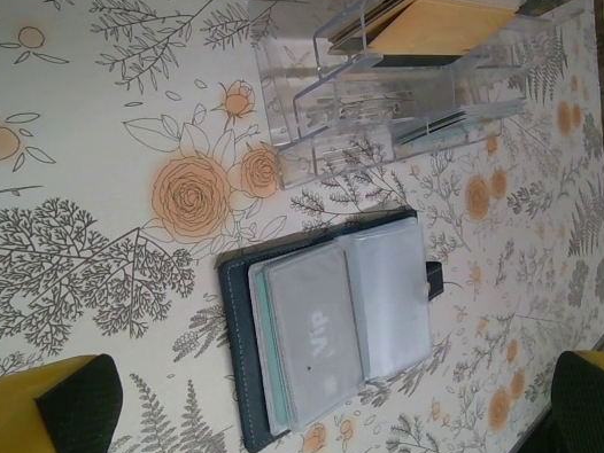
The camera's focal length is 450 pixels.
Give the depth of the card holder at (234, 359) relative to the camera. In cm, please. 22.7
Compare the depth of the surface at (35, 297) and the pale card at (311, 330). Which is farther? pale card at (311, 330)
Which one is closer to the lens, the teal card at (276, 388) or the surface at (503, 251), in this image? teal card at (276, 388)
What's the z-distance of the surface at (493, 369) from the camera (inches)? 15.9
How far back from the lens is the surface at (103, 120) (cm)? 18.9
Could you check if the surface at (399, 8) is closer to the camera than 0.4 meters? Yep.
